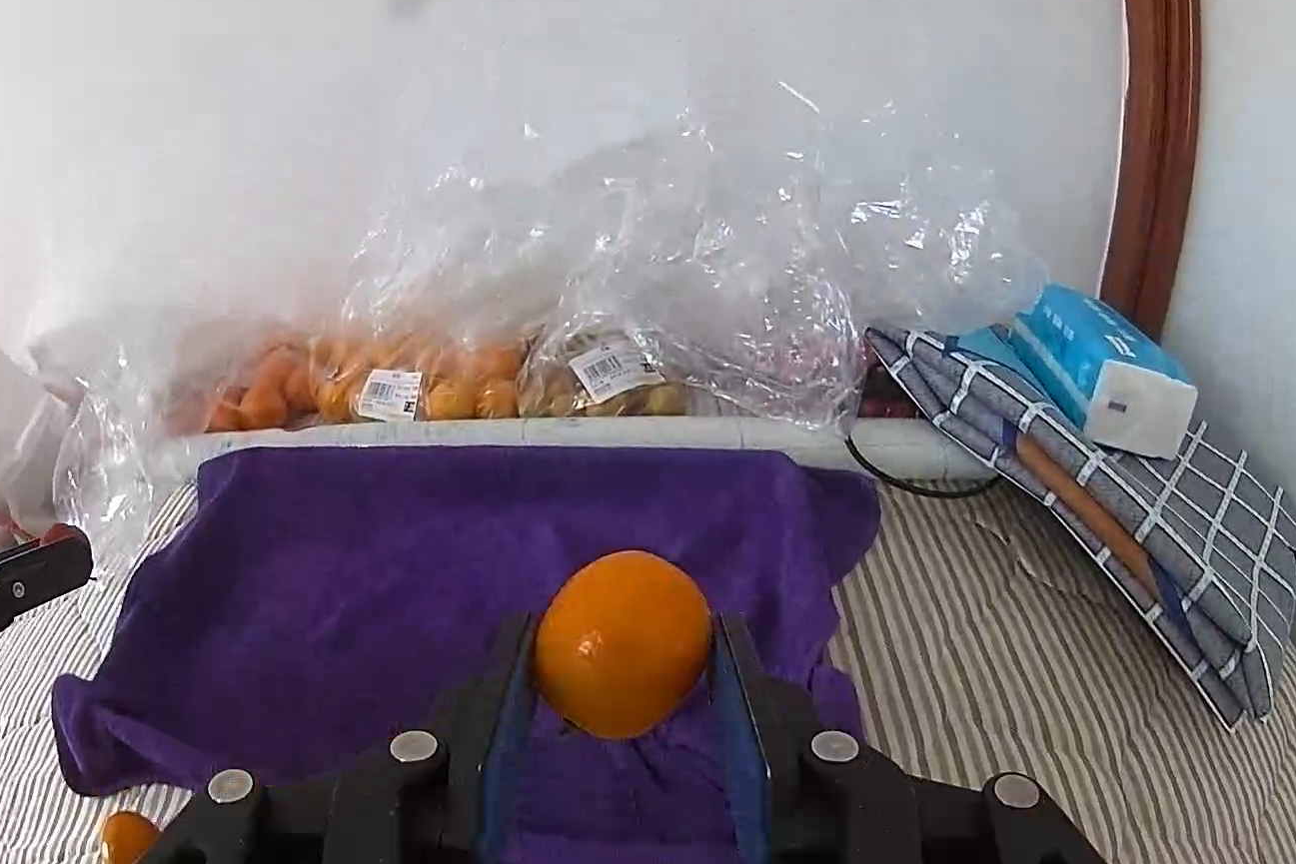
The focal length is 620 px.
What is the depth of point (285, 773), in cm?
21.2
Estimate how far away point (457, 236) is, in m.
0.414
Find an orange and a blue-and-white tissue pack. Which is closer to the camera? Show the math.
Orange: pixel (625, 634), depth: about 10.5 cm
Blue-and-white tissue pack: pixel (1119, 387), depth: about 27.5 cm
Comparison: 10.5 < 27.5
Answer: orange
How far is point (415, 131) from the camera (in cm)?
39.1
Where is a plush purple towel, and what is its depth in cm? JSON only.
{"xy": [331, 589], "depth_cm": 29.5}
